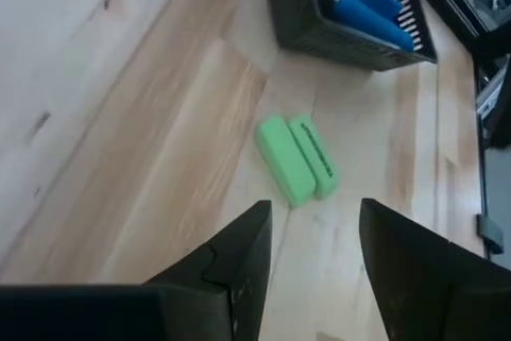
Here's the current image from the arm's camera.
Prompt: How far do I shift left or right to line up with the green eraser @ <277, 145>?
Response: left by 0.017 m

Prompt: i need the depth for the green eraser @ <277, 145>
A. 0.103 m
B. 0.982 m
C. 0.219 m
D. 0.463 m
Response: C

